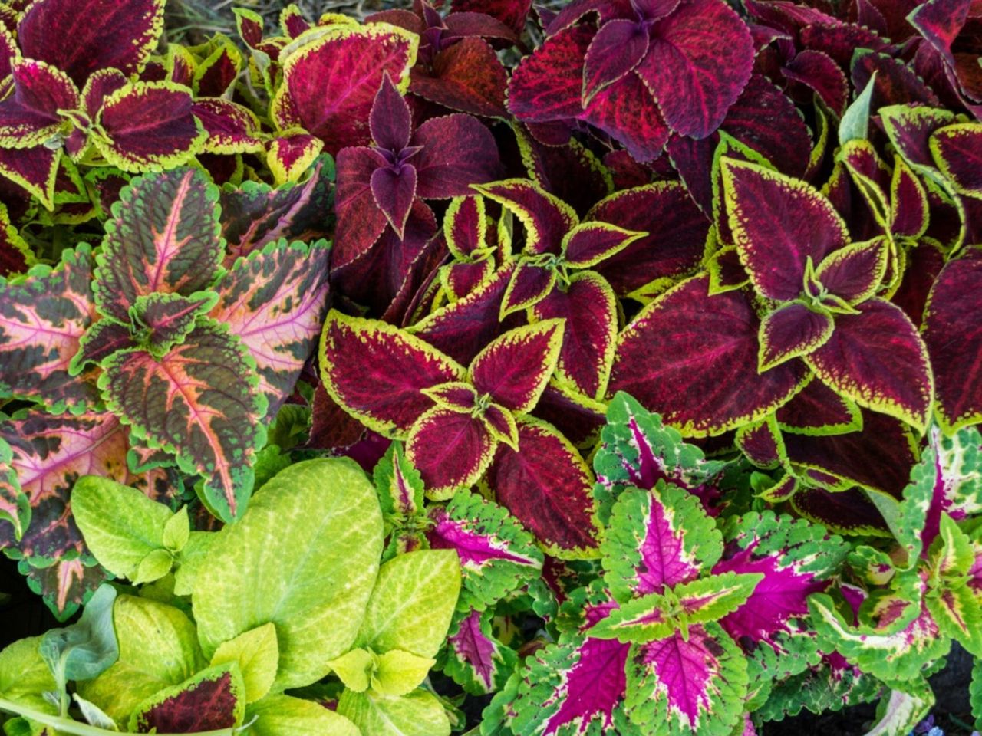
Please estimate the real-world length of the rosette of leaves at (467, 419), taking its longest visible dimension. (in cm) Tell me briefly. Estimated 14.4 cm.
How much jaw opening does the coleus leaf at (196, 409) require in cm? Answer in a sentence. That'd be about 7.2 cm.
I need the width of the magenta leaf at (700, 360). (in cm) Tell me briefly. Approximately 7.7 cm.
What's the camera depth reading for the rosette of leaves at (467, 419) in cm? Answer in a sentence. Its depth is about 61.6 cm.
Looking at this photo, what's the depth of the coleus leaf at (196, 409) in cm? Answer in a sentence. The camera is 57.6 cm from the coleus leaf at (196, 409).
